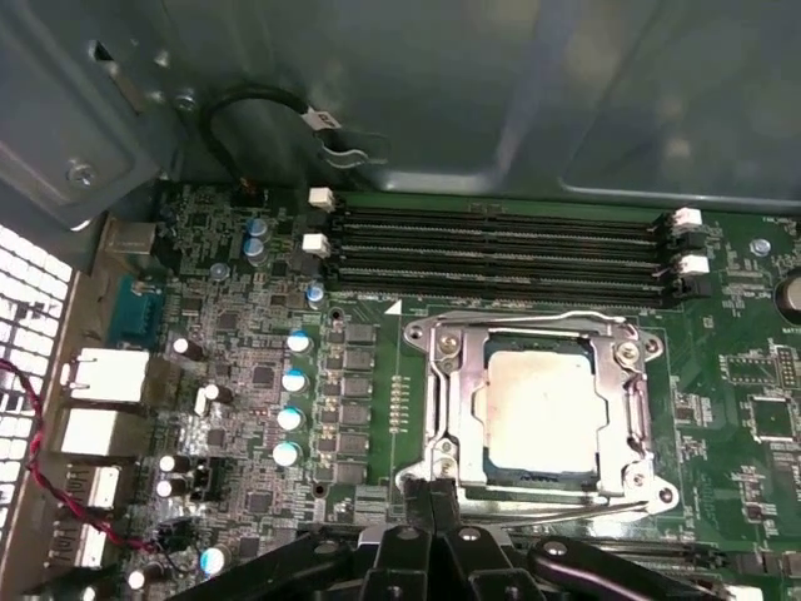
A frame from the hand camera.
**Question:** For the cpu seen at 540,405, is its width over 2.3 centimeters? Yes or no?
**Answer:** Yes

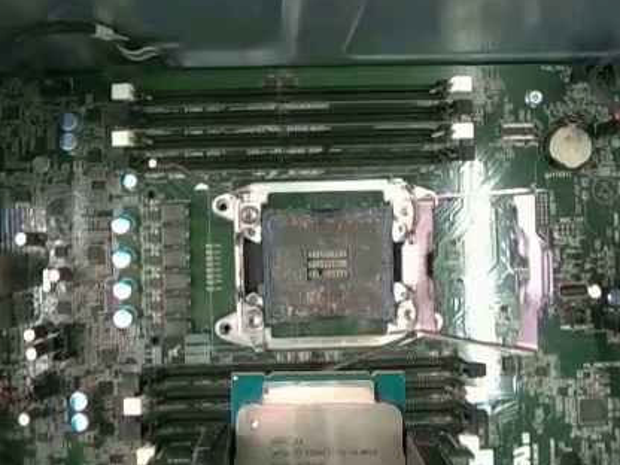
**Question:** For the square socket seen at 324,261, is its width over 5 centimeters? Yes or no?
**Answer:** Yes

